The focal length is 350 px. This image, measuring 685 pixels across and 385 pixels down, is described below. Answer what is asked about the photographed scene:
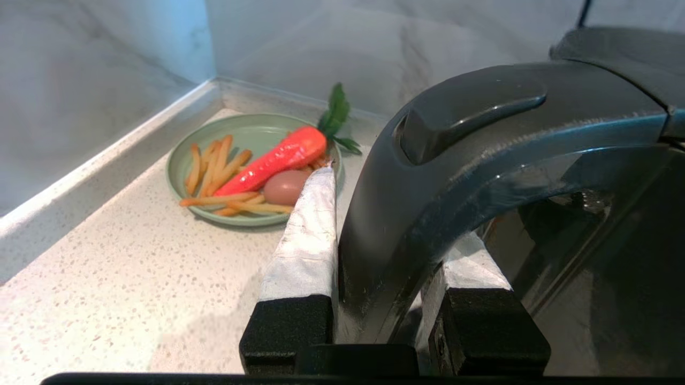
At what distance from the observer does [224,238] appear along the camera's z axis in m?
0.362

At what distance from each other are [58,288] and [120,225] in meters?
0.079

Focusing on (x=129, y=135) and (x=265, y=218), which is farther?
(x=129, y=135)

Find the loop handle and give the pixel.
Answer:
[428,177]

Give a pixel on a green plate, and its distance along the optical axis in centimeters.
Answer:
[187, 161], 42.5 centimeters

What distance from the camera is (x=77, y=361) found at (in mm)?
262

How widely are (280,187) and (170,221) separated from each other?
0.123 metres

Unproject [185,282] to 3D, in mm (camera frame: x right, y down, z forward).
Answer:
(-147, 76, 319)

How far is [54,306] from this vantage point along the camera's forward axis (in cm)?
29.1

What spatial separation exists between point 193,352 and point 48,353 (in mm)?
108

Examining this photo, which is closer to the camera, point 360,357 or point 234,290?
point 360,357

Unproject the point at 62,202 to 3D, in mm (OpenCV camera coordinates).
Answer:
(-272, 2, 331)

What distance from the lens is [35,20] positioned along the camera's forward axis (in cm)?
28.5

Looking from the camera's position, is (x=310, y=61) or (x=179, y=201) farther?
(x=310, y=61)

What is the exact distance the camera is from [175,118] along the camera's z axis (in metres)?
0.449

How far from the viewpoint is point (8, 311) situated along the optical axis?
0.284 m

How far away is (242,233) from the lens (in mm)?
368

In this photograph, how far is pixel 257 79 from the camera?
0.473 m

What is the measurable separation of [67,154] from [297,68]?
266 millimetres
